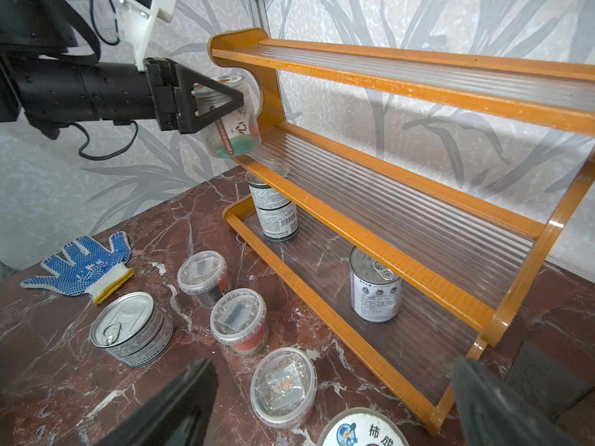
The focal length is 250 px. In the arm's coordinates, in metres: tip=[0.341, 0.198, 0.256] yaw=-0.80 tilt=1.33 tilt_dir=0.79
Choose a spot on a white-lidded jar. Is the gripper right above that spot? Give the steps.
White-lidded jar: pixel (283, 387)
Where the gripper would land: below the image
Error right in the image ≈ -0.069 m
Error up in the image ≈ 0.058 m
Image right, in the arm's axes = (cos(yaw), sin(yaw)) = (cos(-0.80), sin(-0.80)) = (0.697, -0.717)
Image up, in the arm's axes = (-sin(yaw), cos(yaw)) = (0.717, 0.697)
Move = error right · image right + error up · image up = -0.069 · (0.697, -0.717) + 0.058 · (0.717, 0.697) = (-0.007, 0.090) m
New position = tip + move = (0.341, 0.198) + (-0.007, 0.090) = (0.334, 0.288) m
Distance to move = √((-0.007)² + 0.090²) = 0.090 m
Lined up (within 0.02 m)? 0.090 ≥ 0.02, so no
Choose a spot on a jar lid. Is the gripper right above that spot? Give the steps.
Jar lid: pixel (201, 271)
Where the gripper would land: below the image
Error right in the image ≈ -0.221 m
Error up in the image ≈ 0.210 m
Image right, in the arm's axes = (cos(yaw), sin(yaw)) = (cos(-0.80), sin(-0.80)) = (0.697, -0.717)
Image up, in the arm's axes = (-sin(yaw), cos(yaw)) = (0.717, 0.697)
Move = error right · image right + error up · image up = -0.221 · (0.697, -0.717) + 0.210 · (0.717, 0.697) = (-0.003, 0.305) m
New position = tip + move = (0.341, 0.198) + (-0.003, 0.305) = (0.338, 0.503) m
Distance to move = √((-0.003)² + 0.305²) = 0.305 m
Lined up (within 0.02 m)? 0.305 ≥ 0.02, so no
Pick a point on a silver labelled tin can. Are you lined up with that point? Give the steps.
Silver labelled tin can: pixel (131, 329)
Where the gripper would land: below the image
Error right in the image ≈ -0.283 m
Error up in the image ≈ 0.127 m
Image right, in the arm's axes = (cos(yaw), sin(yaw)) = (cos(-0.80), sin(-0.80)) = (0.697, -0.717)
Image up, in the arm's axes = (-sin(yaw), cos(yaw)) = (0.717, 0.697)
Move = error right · image right + error up · image up = -0.283 · (0.697, -0.717) + 0.127 · (0.717, 0.697) = (-0.106, 0.291) m
New position = tip + move = (0.341, 0.198) + (-0.106, 0.291) = (0.235, 0.489) m
Distance to move = √((-0.106)² + 0.291²) = 0.310 m
Lined up (within 0.02 m)? 0.310 ≥ 0.02, so no
